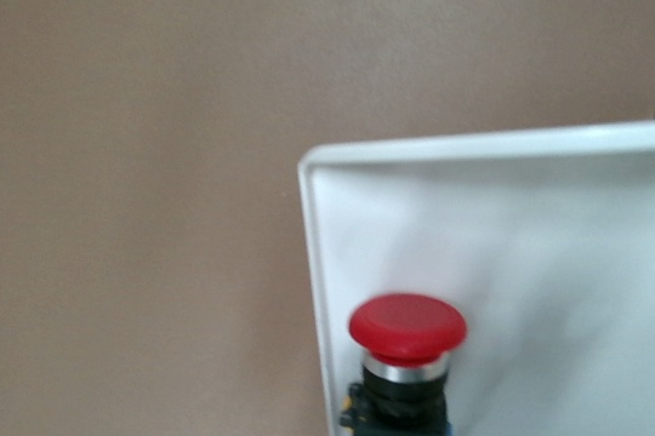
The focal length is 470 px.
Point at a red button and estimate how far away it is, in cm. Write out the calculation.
Pixel: (405, 330)
Opposite edges: (349, 330), (466, 330)
Size in the image = 466 - 349 = 117 px
Actual size ≈ 3.9 cm
Depth = focal length * actual size / size in the image = 470 * 3.9 / 117 = 15.7 cm
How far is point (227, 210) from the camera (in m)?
0.319
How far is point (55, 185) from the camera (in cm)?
32.9
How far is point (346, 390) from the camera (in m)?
0.184
